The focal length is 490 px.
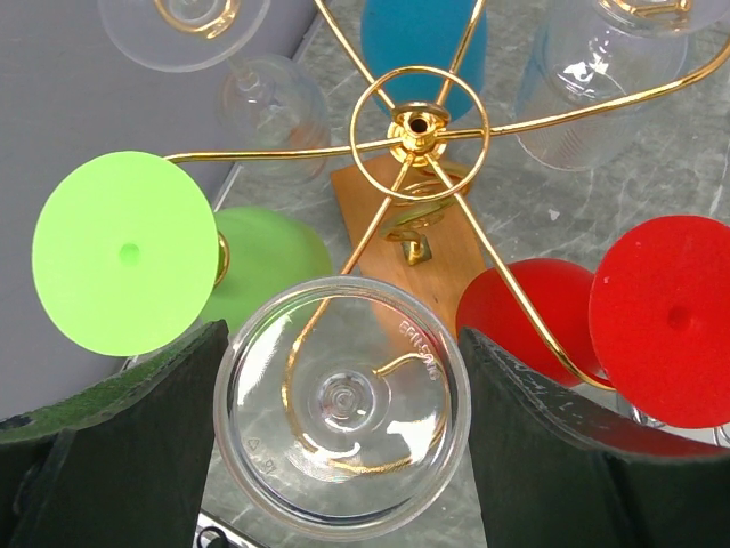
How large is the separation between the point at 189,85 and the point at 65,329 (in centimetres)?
32.6

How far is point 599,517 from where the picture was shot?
61 mm

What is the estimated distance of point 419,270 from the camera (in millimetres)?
492

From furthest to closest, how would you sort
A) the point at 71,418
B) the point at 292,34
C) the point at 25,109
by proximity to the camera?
1. the point at 292,34
2. the point at 25,109
3. the point at 71,418

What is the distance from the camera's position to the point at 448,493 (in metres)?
0.48

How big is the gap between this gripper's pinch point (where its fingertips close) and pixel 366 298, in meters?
0.01

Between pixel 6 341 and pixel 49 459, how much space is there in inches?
15.63

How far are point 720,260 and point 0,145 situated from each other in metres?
0.38

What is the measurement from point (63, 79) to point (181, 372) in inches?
11.98

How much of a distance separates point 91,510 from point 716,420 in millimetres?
188

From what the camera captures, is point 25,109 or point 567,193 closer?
point 25,109

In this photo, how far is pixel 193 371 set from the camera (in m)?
0.12

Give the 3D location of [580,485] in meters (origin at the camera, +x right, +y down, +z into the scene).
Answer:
(0.029, 0.028, 0.065)

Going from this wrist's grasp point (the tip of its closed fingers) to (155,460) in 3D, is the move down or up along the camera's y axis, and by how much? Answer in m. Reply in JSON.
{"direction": "down", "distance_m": 0.018}

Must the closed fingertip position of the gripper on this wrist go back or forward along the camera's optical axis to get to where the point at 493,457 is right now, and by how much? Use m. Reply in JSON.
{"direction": "back", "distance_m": 0.042}

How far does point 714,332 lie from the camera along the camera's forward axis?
0.17 m

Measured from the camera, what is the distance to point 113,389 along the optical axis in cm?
9.3

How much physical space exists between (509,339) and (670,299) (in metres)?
0.10

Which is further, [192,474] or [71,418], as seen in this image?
[192,474]

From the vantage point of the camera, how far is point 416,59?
0.27m

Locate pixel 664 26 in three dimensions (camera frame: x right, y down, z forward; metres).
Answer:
(0.110, -0.091, 0.179)

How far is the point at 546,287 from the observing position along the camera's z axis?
10.06 inches

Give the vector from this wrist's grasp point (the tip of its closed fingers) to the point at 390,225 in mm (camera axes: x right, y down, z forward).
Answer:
(24, -53, 205)

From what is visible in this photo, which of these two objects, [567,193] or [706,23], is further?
[567,193]

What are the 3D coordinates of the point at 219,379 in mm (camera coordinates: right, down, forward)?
(-39, 28, 133)

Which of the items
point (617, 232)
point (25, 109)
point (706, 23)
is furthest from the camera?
point (617, 232)

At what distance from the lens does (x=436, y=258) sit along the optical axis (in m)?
0.49
